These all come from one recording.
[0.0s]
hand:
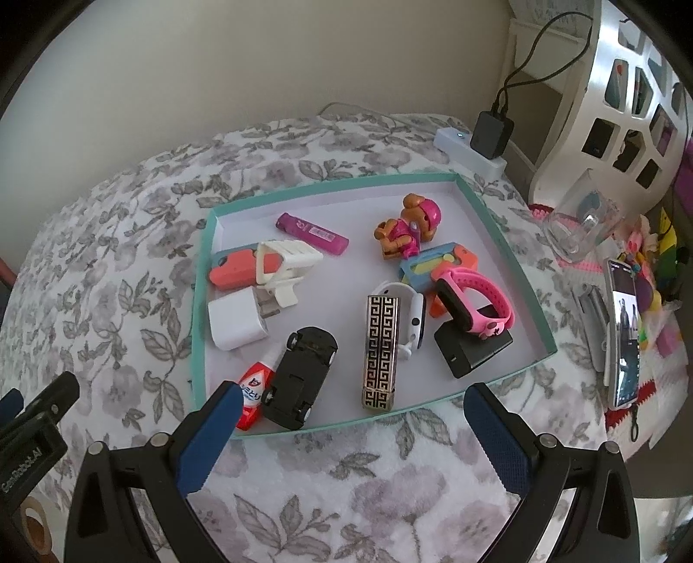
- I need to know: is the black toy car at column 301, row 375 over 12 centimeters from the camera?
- yes
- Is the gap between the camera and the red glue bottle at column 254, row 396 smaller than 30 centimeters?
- yes
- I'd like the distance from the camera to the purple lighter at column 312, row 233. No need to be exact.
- 25 centimeters
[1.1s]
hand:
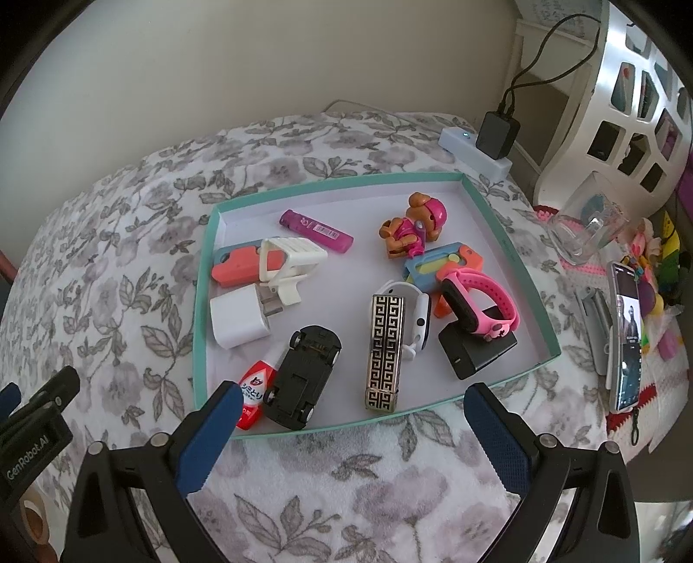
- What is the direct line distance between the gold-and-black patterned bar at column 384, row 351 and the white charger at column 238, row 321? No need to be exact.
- 11 centimeters
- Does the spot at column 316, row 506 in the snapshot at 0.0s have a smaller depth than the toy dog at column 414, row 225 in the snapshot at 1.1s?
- yes
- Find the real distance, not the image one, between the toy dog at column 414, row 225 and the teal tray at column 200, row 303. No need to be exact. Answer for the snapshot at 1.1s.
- 20 centimeters
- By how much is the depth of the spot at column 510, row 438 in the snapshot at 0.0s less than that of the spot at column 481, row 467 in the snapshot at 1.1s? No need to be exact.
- 10 centimeters
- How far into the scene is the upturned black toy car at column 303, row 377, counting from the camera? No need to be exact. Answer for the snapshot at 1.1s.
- 17 centimeters
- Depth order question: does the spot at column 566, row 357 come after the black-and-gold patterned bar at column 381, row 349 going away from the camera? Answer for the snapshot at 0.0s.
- yes
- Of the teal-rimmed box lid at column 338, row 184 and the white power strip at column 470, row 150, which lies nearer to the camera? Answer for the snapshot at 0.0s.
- the teal-rimmed box lid
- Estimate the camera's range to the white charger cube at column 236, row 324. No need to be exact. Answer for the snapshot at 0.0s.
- 19 centimeters
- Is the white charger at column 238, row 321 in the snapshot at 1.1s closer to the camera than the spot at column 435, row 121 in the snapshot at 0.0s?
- yes
